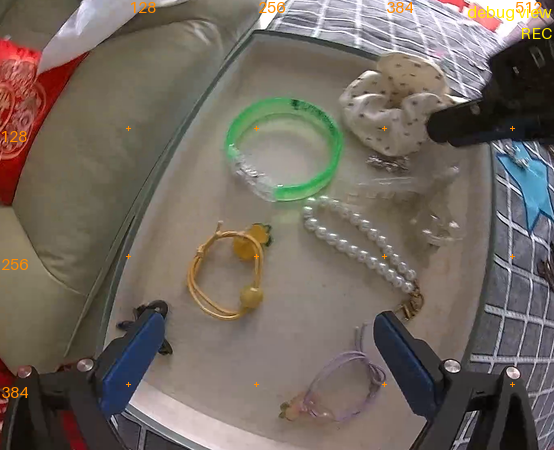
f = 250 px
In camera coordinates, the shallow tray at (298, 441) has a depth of 12 cm.
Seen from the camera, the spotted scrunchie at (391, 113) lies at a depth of 15 cm.
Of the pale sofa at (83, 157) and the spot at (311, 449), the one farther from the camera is the pale sofa at (83, 157).
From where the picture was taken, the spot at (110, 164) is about 31 cm away.
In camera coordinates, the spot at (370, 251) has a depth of 15 cm.
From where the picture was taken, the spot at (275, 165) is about 16 cm away.
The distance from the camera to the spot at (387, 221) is 15 cm.
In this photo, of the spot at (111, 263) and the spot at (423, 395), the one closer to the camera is the spot at (423, 395).
